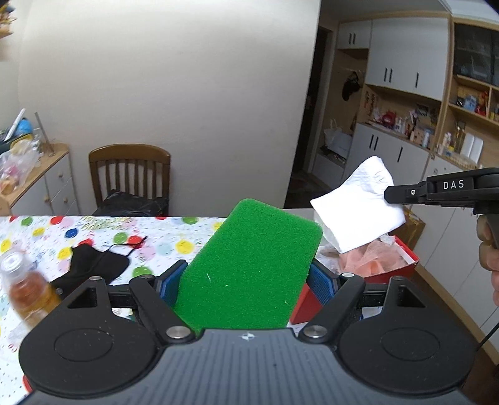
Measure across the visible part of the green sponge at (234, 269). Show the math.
True size ≈ 6.6 cm
Opposite edges: (196, 255), (299, 294)
Apparent size = √((299 - 196)² + (294 - 255)²) = 110 px
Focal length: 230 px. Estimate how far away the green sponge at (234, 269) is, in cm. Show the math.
Distance from the camera = focal length · true size / apparent size = 230 · 6.6 / 110 = 13.8 cm
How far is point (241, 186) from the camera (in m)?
1.382
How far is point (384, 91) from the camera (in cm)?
199.5
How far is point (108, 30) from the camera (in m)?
0.721
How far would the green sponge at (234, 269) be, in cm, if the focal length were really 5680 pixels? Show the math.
Distance from the camera = focal length · true size / apparent size = 5680 · 6.6 / 110 = 340.8 cm
